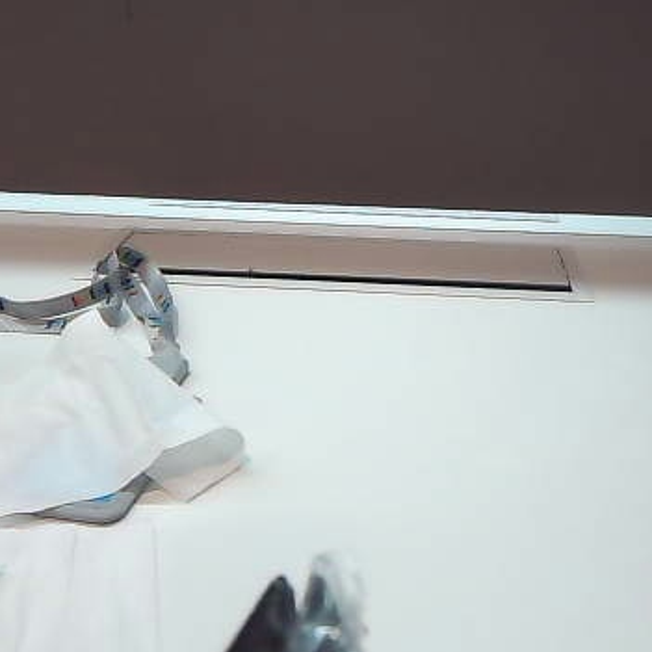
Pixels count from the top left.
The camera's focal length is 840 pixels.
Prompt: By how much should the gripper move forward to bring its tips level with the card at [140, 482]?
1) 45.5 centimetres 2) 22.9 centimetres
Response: 2

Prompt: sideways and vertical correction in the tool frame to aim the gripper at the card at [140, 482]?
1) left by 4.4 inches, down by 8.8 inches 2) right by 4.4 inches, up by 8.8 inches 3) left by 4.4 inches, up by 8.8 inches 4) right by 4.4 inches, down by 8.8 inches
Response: 1

